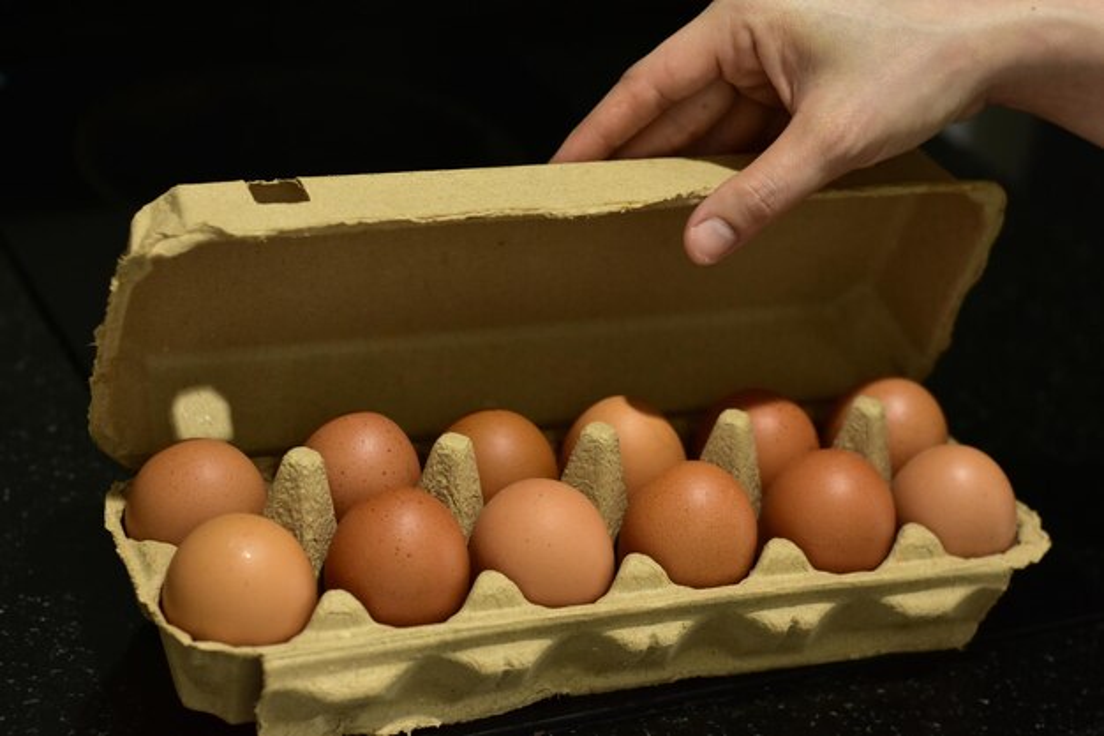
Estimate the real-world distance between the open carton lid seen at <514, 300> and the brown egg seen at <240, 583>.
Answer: Roughly 6.4 in.
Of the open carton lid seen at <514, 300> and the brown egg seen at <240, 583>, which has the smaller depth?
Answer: The brown egg.
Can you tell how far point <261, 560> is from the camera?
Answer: Roughly 25.9 in.
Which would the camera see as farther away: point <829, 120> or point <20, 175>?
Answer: Point <20, 175>.
